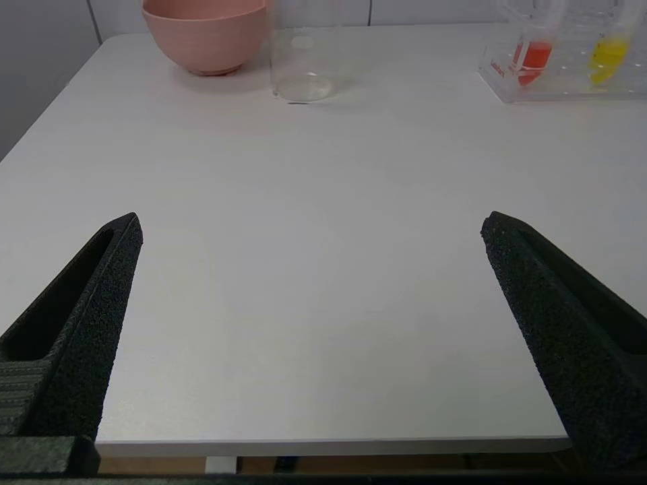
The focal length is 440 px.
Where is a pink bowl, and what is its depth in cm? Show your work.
Location: (208, 32)
Edge pixels: (154, 37), (265, 37)
Apparent size = 265 - 154 = 111 px
Actual size ≈ 12.3 cm
Depth = focal length · actual size / apparent size = 440 · 12.3 / 111 = 48.8 cm
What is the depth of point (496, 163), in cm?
36.6
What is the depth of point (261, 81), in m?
0.49
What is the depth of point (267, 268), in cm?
29.3
